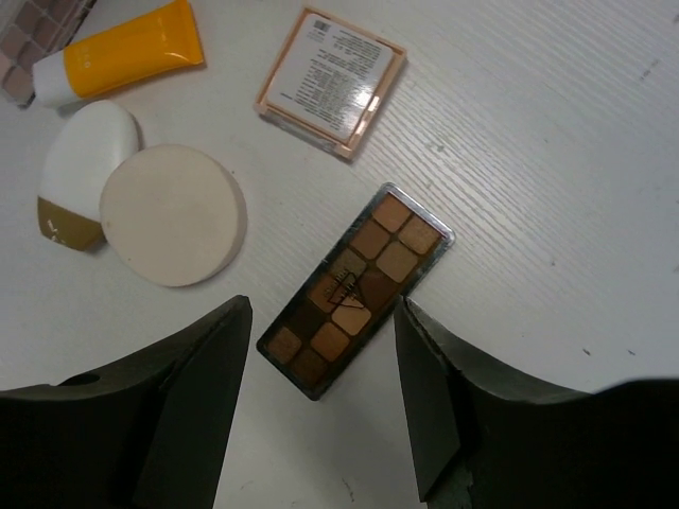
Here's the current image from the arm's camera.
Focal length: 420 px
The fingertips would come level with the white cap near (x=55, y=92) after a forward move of 7.0 inches.
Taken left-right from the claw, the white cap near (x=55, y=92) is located 7.3 inches to the left.
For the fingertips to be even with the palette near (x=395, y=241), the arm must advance 3.2 inches.
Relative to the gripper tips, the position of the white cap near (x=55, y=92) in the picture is higher.
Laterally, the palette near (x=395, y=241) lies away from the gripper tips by 1.5 inches to the right.
